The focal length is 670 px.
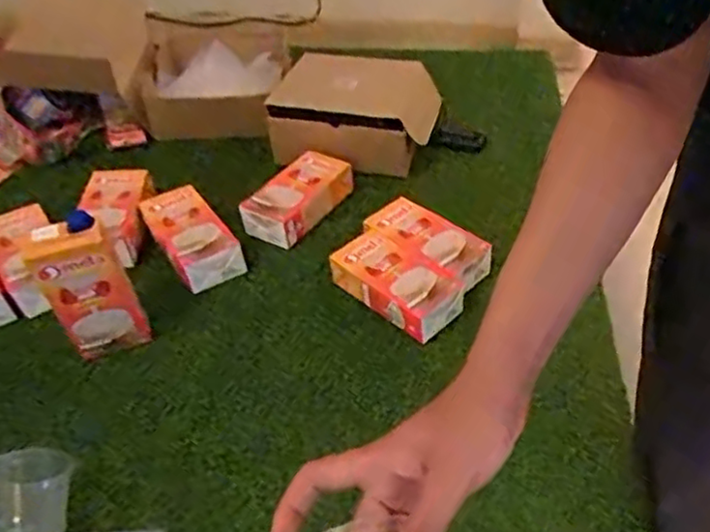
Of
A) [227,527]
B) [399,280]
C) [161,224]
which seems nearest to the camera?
[227,527]

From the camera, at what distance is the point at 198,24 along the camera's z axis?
184.7cm

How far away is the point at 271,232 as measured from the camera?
1141mm

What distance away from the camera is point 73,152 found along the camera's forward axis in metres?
1.361

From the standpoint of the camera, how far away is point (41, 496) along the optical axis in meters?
0.796

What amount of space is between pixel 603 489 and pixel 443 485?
0.507m

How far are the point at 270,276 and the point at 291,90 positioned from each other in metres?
0.360

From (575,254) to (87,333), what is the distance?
2.394 ft

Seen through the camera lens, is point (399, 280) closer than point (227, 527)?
No

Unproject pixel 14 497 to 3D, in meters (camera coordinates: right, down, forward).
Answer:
(-0.383, 0.266, 0.795)

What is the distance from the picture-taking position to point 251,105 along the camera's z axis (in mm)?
1406

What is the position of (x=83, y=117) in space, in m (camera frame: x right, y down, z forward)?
(-0.505, -0.276, 1.376)

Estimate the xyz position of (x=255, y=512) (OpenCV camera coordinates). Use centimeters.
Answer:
(-11.7, 29.7, 80.1)

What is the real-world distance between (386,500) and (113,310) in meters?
0.666

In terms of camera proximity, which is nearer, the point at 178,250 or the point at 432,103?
the point at 178,250

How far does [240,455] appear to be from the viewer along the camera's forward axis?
33.58 inches

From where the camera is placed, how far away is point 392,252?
3.351ft

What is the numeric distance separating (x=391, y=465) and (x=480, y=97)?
1.125m

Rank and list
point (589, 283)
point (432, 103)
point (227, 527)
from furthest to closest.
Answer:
1. point (432, 103)
2. point (227, 527)
3. point (589, 283)

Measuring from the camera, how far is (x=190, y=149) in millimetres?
1346

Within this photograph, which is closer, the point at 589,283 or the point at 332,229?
the point at 589,283

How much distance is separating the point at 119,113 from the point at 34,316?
1.783ft

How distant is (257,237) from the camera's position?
1130 mm
